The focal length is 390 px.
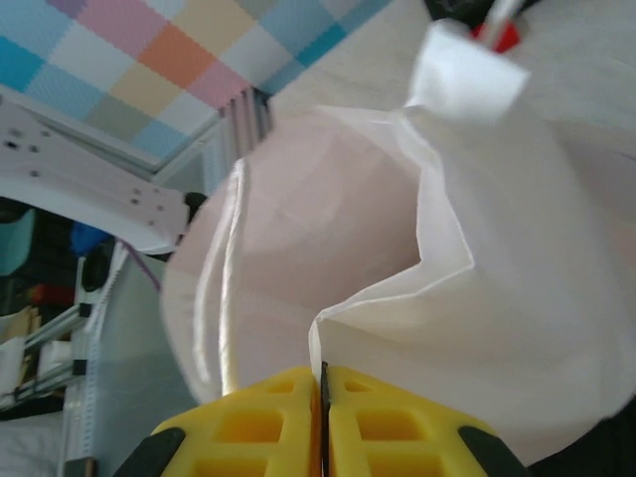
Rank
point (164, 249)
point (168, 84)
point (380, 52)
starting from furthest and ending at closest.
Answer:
point (168, 84) > point (380, 52) > point (164, 249)

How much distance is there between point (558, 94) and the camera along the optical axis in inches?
13.94

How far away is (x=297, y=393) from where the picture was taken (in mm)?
75

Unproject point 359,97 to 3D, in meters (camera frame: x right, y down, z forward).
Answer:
(0.060, -0.185, 0.507)

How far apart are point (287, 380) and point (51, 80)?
2.272ft

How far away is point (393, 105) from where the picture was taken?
46.9 cm

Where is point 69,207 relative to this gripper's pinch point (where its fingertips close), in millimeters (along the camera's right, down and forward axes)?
(-205, -62, 229)

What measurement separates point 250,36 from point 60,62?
0.917 feet

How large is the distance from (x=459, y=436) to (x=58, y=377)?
0.935 metres

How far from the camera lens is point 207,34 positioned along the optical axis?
57.2cm

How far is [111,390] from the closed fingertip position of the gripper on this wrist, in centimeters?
71.8

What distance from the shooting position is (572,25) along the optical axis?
36.4cm

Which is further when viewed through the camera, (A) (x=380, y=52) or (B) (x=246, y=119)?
(B) (x=246, y=119)

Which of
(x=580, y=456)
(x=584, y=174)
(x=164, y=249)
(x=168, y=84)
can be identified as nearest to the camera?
(x=580, y=456)

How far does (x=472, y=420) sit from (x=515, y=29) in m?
0.442

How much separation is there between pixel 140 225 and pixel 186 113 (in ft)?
1.317

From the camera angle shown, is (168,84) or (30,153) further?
(168,84)

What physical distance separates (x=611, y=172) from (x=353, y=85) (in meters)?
0.317

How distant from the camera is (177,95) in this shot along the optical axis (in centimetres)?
66.1

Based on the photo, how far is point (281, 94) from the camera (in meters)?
0.611

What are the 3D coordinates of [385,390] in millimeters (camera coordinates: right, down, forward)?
(14, 29, 76)

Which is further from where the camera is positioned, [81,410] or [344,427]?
[81,410]

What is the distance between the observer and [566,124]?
343 millimetres

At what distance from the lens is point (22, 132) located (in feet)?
0.925

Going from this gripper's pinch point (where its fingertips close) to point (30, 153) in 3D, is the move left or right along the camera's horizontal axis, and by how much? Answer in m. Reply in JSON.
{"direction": "left", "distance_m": 0.210}

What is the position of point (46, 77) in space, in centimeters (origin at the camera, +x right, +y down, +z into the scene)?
(-39.9, -24.3, 57.8)

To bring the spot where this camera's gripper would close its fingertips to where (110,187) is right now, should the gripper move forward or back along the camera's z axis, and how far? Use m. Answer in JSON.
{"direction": "forward", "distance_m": 0.249}
